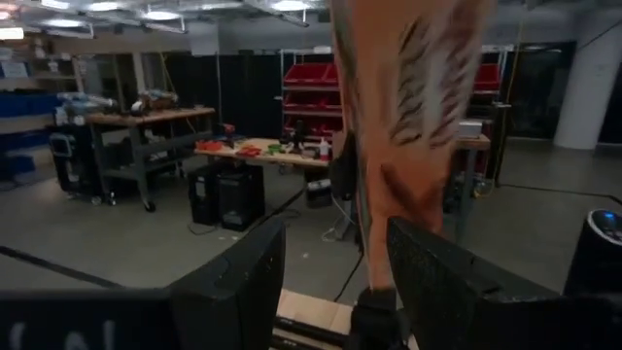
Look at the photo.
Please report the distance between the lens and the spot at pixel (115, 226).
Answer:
3.1 metres
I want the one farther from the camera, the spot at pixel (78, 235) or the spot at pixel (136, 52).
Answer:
The spot at pixel (136, 52)
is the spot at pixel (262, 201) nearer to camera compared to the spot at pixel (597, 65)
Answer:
Yes
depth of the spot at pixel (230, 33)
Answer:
5.2 metres
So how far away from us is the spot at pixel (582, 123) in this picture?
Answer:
4.9 metres
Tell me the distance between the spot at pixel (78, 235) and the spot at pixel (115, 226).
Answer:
0.3 metres
